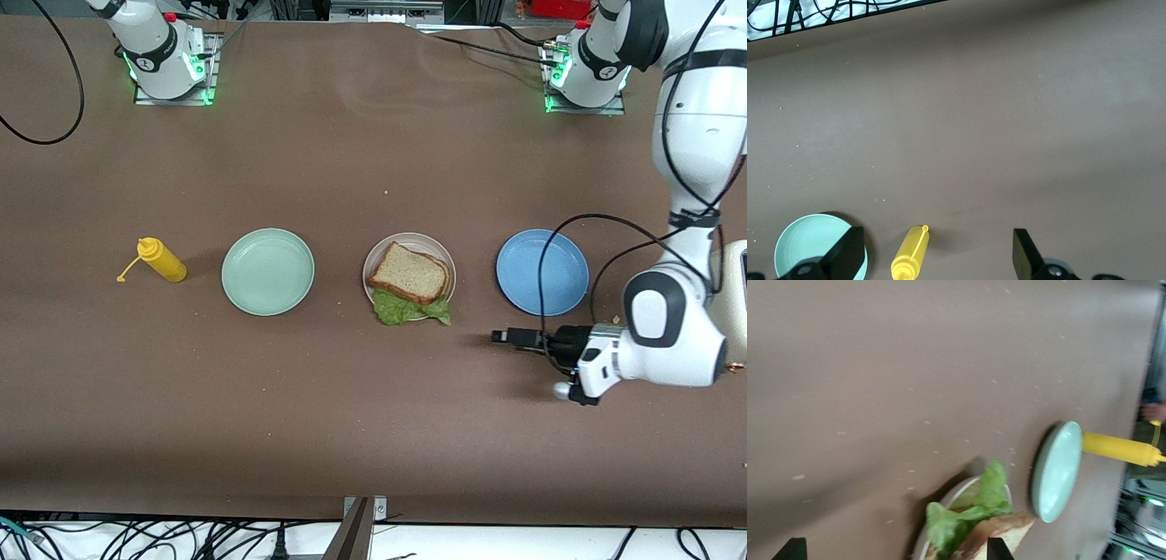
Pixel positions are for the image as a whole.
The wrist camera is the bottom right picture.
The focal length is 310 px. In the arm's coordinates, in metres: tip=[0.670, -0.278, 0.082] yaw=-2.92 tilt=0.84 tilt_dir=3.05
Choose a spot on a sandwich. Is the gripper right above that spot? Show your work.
Sandwich: at (977, 551)
Going straight down, the gripper lands at: (811, 487)
Offset right in the image ≈ 0.119 m
Offset up in the image ≈ -0.091 m
Image right, in the arm's axes = (cos(yaw), sin(yaw)) = (cos(-2.92), sin(-2.92)) = (-0.976, -0.220)
Image up, in the arm's axes = (-sin(yaw), cos(yaw)) = (0.220, -0.976)
Move = offset right * image right + offset up * image up = 0.119 * (-0.976, -0.220) + (-0.091) * (0.220, -0.976) = (-0.136, 0.063) m
Goal = tip + move = (0.670, -0.278) + (-0.136, 0.063) = (0.534, -0.215) m
Distance to move = sqrt((-0.136)^2 + 0.063^2) = 0.150 m
Lined up (within 0.02 m)? 0.150 >= 0.02, so no
